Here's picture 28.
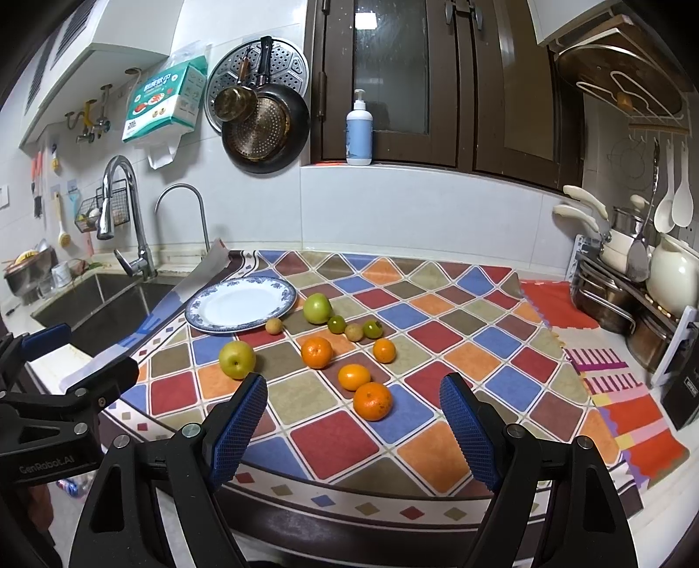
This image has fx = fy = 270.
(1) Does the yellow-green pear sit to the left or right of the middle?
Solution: Left
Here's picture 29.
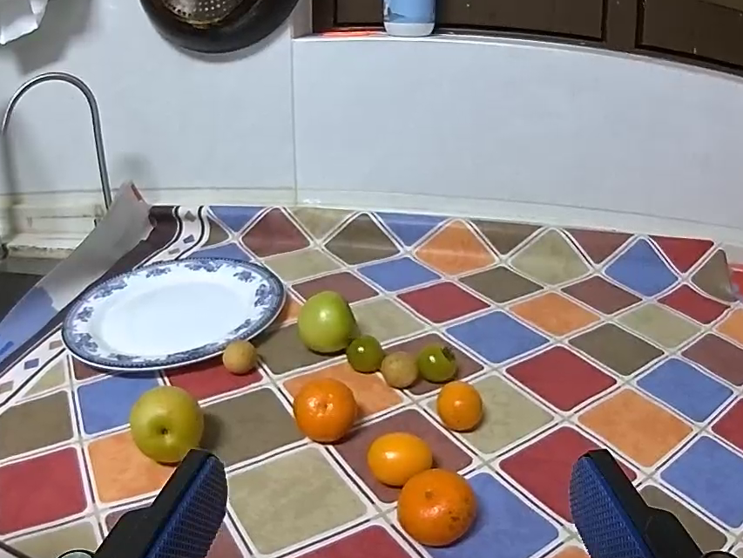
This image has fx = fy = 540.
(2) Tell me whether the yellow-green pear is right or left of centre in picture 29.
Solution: Left
